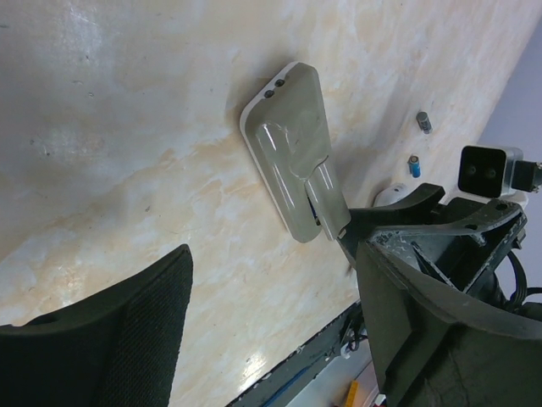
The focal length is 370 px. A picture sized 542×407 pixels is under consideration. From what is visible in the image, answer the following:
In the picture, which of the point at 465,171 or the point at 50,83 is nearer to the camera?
the point at 50,83

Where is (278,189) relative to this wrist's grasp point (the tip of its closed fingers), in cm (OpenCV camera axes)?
(0.1, -2.8, 6.6)

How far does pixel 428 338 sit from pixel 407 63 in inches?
10.41

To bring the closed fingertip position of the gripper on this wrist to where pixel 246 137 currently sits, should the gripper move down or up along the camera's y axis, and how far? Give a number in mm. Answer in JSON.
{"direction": "up", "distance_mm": 52}

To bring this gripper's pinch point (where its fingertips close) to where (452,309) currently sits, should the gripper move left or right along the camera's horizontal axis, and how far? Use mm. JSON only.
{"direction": "right", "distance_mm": 40}

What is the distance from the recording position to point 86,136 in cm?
12.7

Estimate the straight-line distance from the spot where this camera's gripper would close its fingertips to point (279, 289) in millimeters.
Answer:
174

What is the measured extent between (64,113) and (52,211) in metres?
0.036

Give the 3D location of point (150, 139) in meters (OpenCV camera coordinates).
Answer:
(-0.048, -0.026, 0.147)

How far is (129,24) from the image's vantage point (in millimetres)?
120

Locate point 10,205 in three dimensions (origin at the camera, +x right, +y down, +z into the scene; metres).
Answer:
(-0.085, 0.001, 0.120)

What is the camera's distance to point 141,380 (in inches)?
3.53

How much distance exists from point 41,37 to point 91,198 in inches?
2.28

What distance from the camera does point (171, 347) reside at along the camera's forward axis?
11.6 cm

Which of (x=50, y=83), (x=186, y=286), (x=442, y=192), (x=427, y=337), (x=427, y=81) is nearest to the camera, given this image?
(x=427, y=337)

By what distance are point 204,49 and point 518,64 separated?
2.465 ft

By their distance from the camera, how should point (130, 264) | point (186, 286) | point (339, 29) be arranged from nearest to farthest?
point (186, 286) < point (130, 264) < point (339, 29)

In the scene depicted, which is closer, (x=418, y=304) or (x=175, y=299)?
(x=418, y=304)

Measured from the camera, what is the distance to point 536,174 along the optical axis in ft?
0.919

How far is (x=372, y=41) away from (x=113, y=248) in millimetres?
199

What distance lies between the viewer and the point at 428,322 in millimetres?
83

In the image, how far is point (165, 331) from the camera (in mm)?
109

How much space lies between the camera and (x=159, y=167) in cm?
15.7

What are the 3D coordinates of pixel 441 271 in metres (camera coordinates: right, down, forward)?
(0.117, 0.047, 0.247)

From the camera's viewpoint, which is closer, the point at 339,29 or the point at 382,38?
the point at 339,29

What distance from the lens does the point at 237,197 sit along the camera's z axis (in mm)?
209

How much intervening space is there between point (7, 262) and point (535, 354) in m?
0.150
